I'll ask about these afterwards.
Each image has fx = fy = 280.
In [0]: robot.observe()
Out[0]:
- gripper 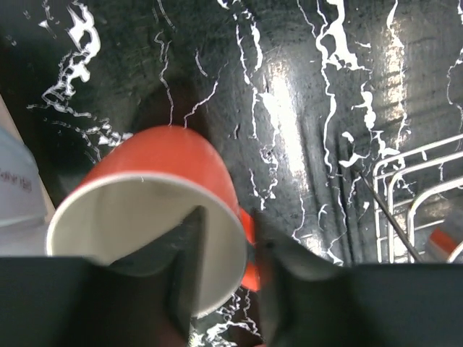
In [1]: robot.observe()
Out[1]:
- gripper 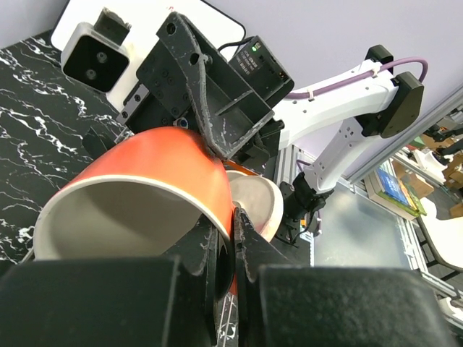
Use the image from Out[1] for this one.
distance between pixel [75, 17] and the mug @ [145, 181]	79 cm
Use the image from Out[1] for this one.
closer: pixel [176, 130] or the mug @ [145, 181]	the mug @ [145, 181]
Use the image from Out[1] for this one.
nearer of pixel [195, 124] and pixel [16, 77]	pixel [195, 124]
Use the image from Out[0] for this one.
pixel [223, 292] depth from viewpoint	13 cm
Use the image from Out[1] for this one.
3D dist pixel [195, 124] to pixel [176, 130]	8 cm
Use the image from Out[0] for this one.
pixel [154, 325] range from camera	6 cm
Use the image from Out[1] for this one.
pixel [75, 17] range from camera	69 cm
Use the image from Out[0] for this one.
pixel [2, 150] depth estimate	14 cm
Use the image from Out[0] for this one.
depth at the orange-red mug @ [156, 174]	10 cm
